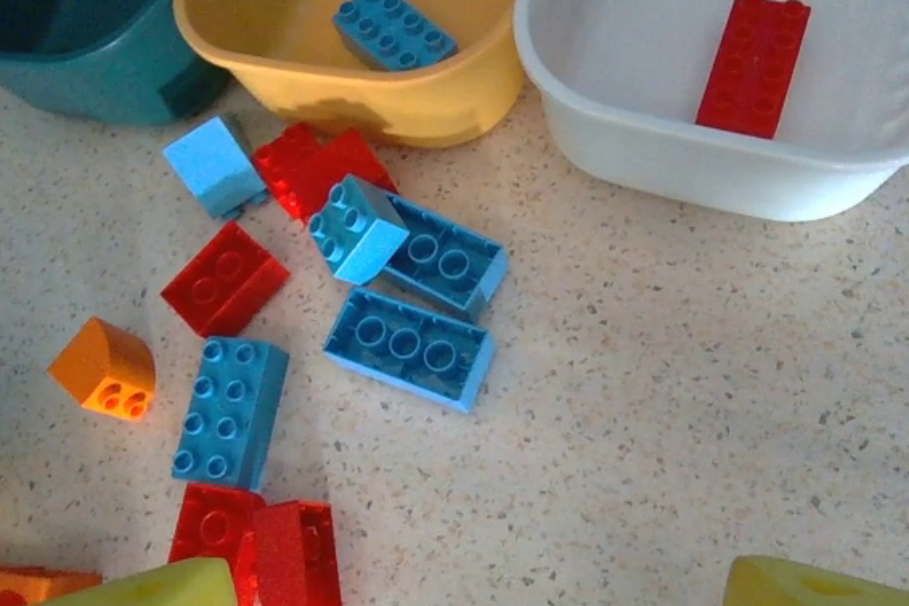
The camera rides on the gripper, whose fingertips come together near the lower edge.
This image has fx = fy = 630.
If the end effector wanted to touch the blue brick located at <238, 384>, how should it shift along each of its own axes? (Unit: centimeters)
left: 10.0 cm, down: 5.7 cm, forward: 16.5 cm

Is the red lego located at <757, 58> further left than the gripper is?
nope

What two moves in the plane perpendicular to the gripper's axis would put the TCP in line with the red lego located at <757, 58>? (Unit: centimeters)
right: 11.8 cm, up: 6.8 cm

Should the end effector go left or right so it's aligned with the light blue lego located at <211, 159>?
left

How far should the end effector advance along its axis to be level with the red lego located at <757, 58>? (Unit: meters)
0.221 m

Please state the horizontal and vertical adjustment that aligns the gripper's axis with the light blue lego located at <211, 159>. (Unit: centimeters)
left: 12.4 cm, up: 2.4 cm

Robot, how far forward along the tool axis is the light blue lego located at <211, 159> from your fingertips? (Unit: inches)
9.3 in

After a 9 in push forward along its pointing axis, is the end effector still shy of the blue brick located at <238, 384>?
nope

